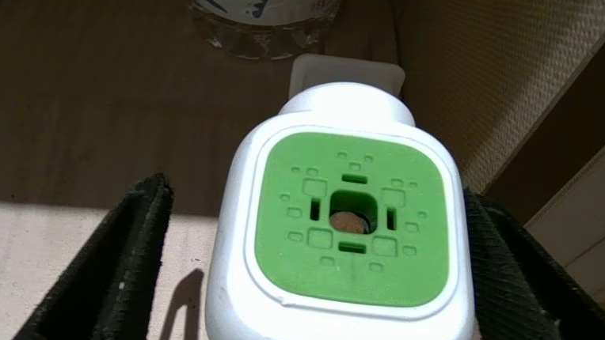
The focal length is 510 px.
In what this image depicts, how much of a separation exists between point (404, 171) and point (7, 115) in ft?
0.60

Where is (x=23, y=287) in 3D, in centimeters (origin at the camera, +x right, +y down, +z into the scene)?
(-9.9, 4.1, 17.3)

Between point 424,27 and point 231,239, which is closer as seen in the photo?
point 231,239

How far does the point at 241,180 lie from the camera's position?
10.4 cm

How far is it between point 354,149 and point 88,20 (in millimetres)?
192

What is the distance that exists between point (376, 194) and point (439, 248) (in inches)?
0.63

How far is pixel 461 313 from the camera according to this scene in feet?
0.31

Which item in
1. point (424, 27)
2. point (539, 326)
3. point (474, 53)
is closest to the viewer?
point (539, 326)

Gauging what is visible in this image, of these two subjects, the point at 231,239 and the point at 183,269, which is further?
the point at 183,269

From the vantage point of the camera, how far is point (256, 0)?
0.21 metres

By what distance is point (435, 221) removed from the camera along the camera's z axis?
10.2 centimetres

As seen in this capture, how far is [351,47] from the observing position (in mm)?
246

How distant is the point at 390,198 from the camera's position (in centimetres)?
10.4

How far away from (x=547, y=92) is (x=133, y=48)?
7.34 inches

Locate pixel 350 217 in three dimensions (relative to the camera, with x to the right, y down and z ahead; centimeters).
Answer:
(1.0, 1.0, 10.8)

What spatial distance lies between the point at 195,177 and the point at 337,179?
0.11 metres

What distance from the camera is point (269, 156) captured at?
0.11 m

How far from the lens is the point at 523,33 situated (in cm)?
12.8

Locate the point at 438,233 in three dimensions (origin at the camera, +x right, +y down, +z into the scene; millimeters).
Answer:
(26, 12, 100)

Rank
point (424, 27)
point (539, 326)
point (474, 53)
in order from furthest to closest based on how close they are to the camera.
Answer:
point (424, 27)
point (474, 53)
point (539, 326)

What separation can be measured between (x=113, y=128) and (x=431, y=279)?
162 mm

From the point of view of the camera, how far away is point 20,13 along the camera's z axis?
0.809 ft

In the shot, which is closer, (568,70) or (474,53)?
(568,70)
